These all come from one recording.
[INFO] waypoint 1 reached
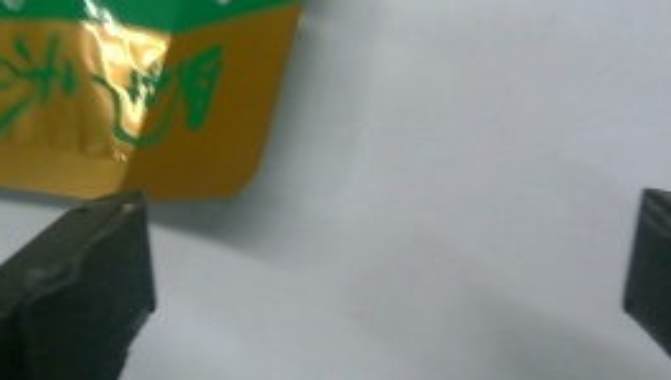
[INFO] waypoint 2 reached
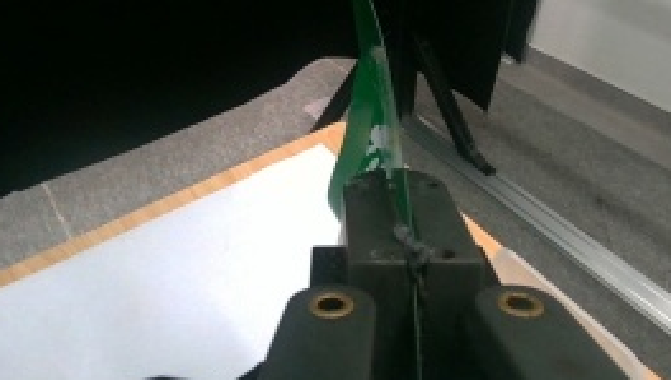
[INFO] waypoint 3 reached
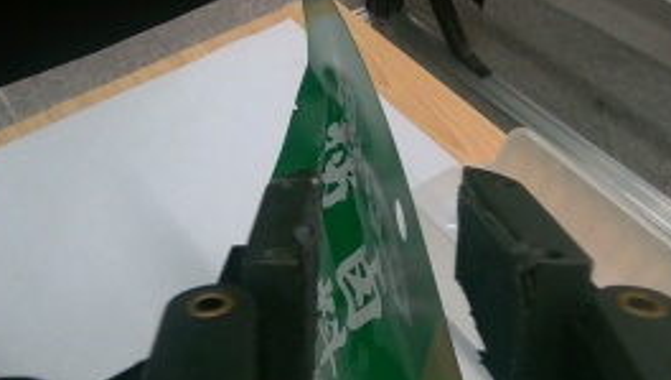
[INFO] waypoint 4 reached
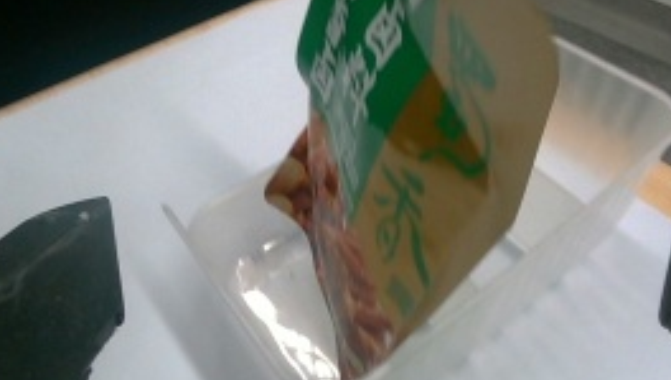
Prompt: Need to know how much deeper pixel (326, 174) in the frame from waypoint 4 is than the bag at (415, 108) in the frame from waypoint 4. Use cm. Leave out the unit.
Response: 8.7

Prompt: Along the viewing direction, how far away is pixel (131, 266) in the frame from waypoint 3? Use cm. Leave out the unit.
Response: 34.7

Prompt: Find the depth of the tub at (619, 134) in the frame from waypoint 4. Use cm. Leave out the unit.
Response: 30.9

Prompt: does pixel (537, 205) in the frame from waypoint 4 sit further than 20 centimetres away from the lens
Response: Yes

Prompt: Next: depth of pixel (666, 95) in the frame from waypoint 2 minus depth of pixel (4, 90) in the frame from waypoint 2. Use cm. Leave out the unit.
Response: 50.0

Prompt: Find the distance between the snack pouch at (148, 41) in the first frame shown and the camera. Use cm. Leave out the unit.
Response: 17.8

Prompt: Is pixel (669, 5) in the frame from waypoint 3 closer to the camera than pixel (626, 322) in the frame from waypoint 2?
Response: No

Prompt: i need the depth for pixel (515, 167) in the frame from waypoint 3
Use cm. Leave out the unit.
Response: 30.7

